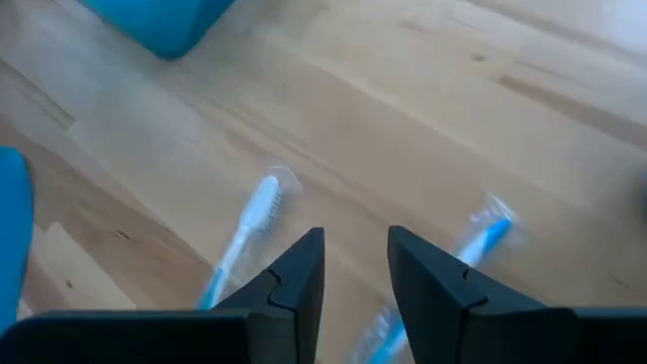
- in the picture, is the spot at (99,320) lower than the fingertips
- Yes
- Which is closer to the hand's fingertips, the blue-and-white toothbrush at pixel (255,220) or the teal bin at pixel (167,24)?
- The blue-and-white toothbrush
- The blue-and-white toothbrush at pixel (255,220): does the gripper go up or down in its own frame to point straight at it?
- Down
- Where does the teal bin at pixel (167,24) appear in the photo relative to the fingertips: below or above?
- Above
